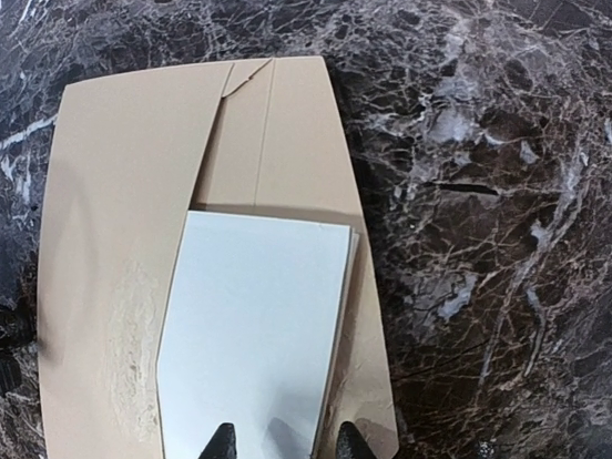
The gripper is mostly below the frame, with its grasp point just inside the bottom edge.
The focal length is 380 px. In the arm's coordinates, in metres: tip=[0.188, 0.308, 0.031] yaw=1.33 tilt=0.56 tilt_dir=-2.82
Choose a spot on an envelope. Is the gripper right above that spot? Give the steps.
Envelope: at (236, 136)
Spot straight below the gripper: (296, 423)
Error right in the image ≈ -0.021 m
Error up in the image ≈ 0.087 m
Image right, in the arm's axes = (cos(yaw), sin(yaw)) = (cos(1.33), sin(1.33)) = (0.238, 0.971)
Image up, in the arm's axes = (-sin(yaw), cos(yaw)) = (-0.971, 0.238)
Move = error right * image right + error up * image up = -0.021 * (0.238, 0.971) + 0.087 * (-0.971, 0.238) = (-0.089, 0.000) m
Goal = tip + move = (0.188, 0.308) + (-0.089, 0.000) = (0.099, 0.308) m
Length of the move = sqrt((-0.089)^2 + 0.000^2) = 0.089 m
Lined up (within 0.02 m)? 0.089 >= 0.02, so no
